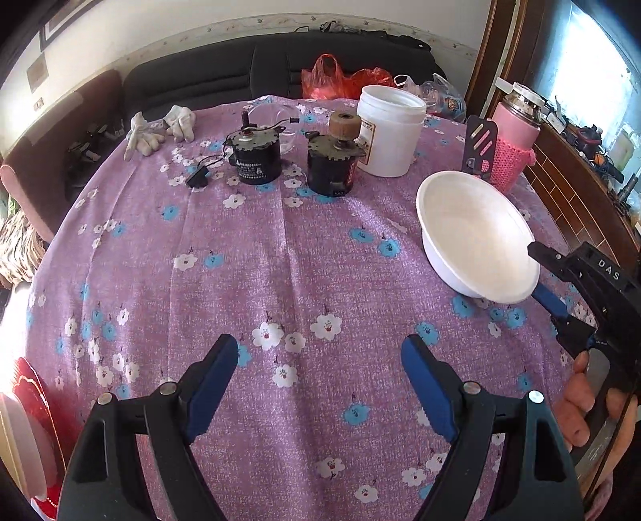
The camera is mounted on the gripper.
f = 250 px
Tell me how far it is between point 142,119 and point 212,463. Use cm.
56.7
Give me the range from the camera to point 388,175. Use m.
0.301
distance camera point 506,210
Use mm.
219
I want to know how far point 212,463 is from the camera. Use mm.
133
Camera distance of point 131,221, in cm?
25.1
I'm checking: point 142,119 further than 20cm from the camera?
yes
